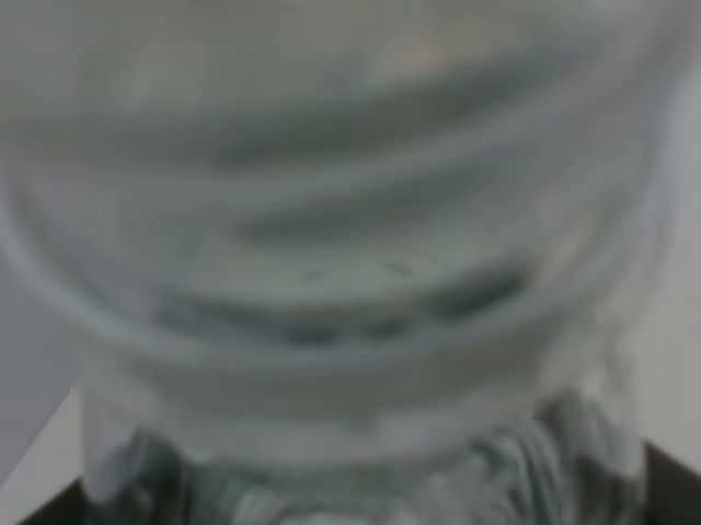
As far as I can tell, the surface at column 692, row 132 is 27.9 cm from the camera.
The distance between the lens and the surface at column 679, row 376 is 25.2 cm.
The picture puts the surface at column 671, row 291 at a depth of 26.4 cm.
The camera's distance to the surface at column 650, row 348 comes out to 26.3 cm.
